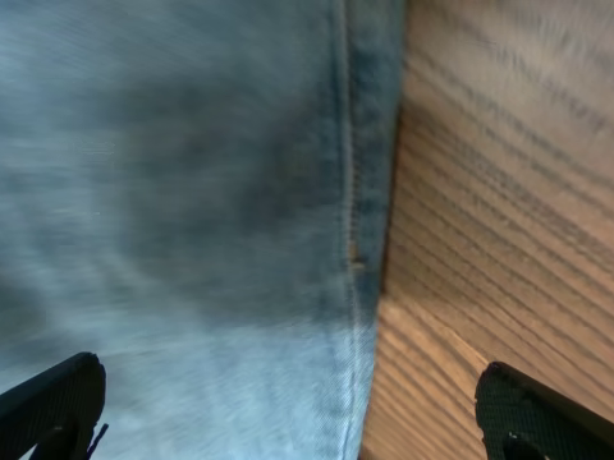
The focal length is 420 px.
Is the jeans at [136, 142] within a radius of 20 cm around the gripper fingertips? True or false?
true
